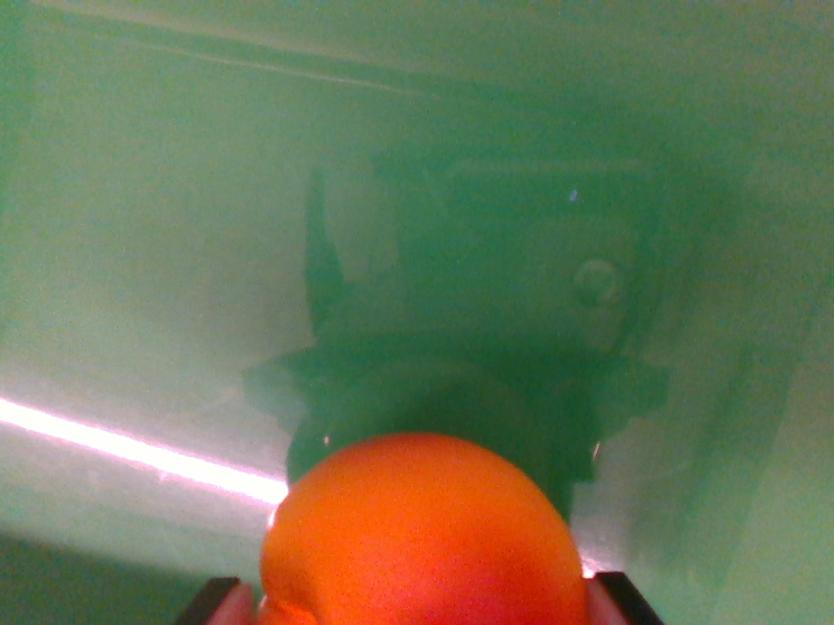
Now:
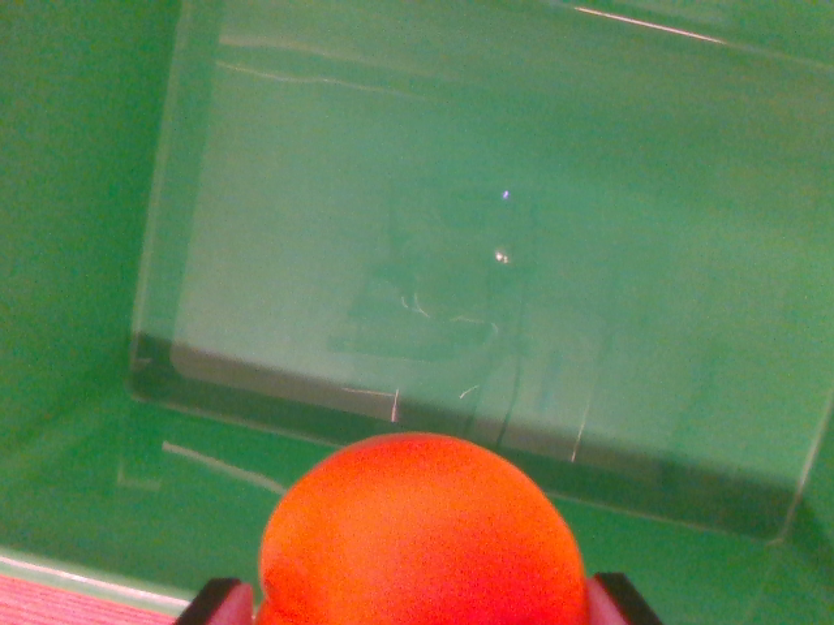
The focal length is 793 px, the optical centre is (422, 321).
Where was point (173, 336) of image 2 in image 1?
out of view
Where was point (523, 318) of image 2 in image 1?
[637, 437]
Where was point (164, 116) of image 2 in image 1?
out of view
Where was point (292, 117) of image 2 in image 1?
out of view
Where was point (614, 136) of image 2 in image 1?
out of view
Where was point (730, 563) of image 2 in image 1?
out of view
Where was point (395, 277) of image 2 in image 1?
[337, 341]
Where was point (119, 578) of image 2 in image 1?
out of view
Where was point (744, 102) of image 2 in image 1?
out of view
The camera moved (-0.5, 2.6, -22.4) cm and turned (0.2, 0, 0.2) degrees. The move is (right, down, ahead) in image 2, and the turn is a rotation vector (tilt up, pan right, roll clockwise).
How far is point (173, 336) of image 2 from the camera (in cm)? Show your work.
Match in image 1: out of view, so can't triangulate
Depth by eye ~ 40.1 cm
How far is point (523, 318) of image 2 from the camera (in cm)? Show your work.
Match in image 1: (637, 437)
Lens distortion: small
With the camera's turn undone = (637, 437) rotated by (-0.2, 0, -0.2) degrees = (638, 439)
Shift in y = 439 - 318 = 121 px
Pixels from centre = 439 - 321 = 118 px
Depth = (focal length * move down - pixels from centre * move ahead) / shift = (793 * 2.6 - 118 * (-22.4)) / 121 = (2061.8 - (-2643.2)) / 121 = 4705 / 121 = 38.9 cm
